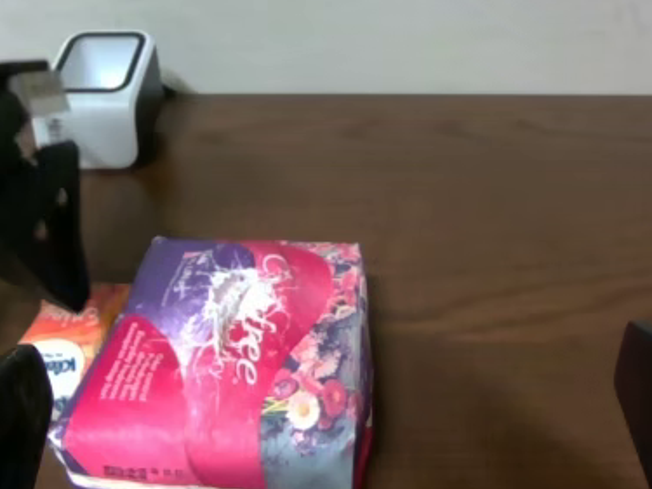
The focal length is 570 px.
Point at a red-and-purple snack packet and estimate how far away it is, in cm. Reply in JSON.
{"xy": [221, 404], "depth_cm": 21.7}
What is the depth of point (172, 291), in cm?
26.9
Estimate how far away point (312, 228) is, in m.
0.41
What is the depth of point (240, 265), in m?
0.28
